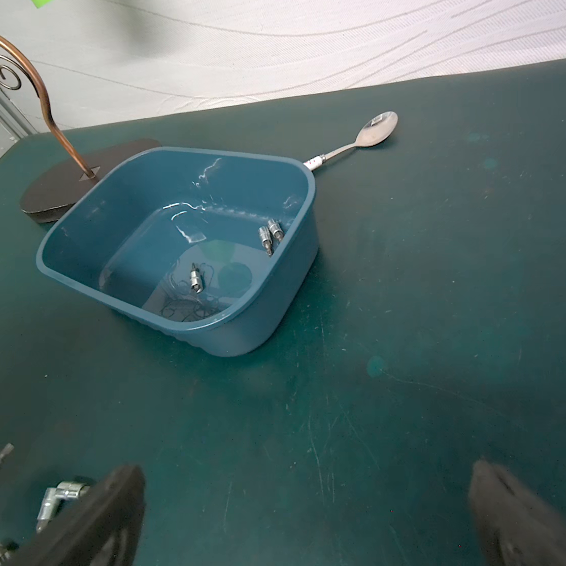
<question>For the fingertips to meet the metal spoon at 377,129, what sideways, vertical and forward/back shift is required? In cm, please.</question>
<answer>Right 8.9 centimeters / up 6.9 centimeters / forward 36.4 centimeters</answer>
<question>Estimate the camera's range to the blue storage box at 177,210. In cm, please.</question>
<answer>39.4 centimeters</answer>
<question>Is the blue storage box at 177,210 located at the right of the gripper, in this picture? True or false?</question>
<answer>False</answer>
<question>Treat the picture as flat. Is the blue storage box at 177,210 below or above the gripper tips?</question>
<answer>Above</answer>
